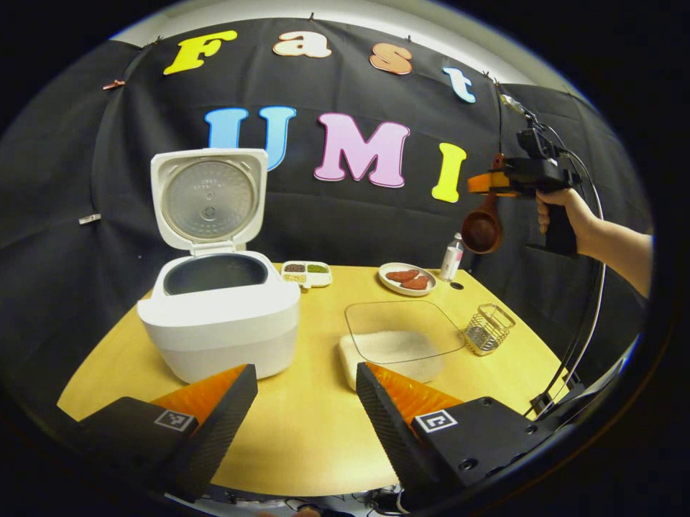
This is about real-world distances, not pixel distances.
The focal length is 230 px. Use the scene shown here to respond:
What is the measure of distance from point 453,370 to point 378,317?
24.8cm

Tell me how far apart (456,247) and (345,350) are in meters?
0.58

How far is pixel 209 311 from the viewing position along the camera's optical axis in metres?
0.22

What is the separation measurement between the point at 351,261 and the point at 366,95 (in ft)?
2.47

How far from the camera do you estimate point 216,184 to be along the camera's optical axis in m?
0.39

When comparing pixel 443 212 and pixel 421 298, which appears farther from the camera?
pixel 443 212

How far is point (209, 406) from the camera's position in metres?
0.07

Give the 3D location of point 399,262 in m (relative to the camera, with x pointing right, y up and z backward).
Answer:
(0.229, -0.017, -0.931)

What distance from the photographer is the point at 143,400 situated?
7.50 inches

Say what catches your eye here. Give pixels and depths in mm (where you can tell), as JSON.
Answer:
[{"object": "white rice cooker", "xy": [218, 316], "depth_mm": 222}, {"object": "wooden spoon", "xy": [482, 228]}, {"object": "table", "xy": [302, 431], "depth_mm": 240}, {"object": "wire chopstick holder", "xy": [488, 329]}, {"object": "small clear bottle", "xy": [452, 257]}]

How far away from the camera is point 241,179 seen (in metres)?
0.41

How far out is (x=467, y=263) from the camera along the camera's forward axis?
989mm

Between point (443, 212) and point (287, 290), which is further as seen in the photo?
point (443, 212)

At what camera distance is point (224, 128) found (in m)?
0.59

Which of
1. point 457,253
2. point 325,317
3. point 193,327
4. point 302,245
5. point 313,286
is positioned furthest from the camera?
point 302,245

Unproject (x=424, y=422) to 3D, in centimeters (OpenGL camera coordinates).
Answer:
(3.7, -7.4, -6.6)

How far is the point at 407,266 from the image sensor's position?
846mm

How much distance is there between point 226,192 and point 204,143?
0.42 metres
